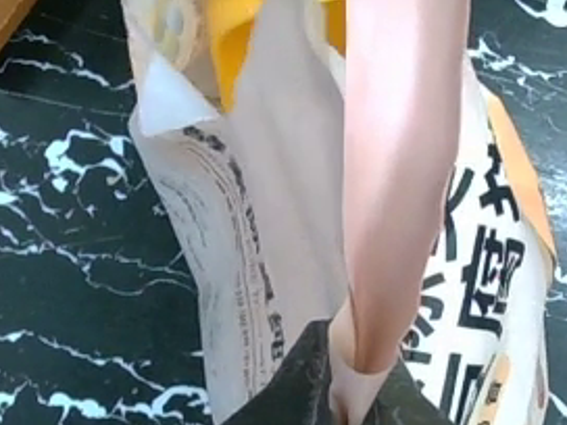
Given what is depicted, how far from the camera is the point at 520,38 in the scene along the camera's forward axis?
373 mm

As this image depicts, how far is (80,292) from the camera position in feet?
1.320

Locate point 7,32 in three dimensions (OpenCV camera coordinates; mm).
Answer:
(-127, -83, 390)

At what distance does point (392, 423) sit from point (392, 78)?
4.1cm

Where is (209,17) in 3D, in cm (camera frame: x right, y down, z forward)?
(-1.7, -4.6, 19.7)

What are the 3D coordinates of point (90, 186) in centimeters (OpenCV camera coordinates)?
(-9.2, -1.2, 40.4)

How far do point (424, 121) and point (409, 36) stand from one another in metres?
0.010

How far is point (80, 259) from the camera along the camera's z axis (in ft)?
1.322

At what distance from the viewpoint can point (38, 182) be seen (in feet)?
1.338

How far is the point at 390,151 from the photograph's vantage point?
97 millimetres

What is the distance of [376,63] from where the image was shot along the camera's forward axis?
3.80 inches

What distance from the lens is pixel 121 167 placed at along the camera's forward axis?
1.316 feet

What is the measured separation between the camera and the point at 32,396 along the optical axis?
0.405m

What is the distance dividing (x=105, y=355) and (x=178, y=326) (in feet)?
0.127

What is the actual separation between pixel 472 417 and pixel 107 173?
25.8 cm

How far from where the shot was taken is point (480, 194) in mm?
181
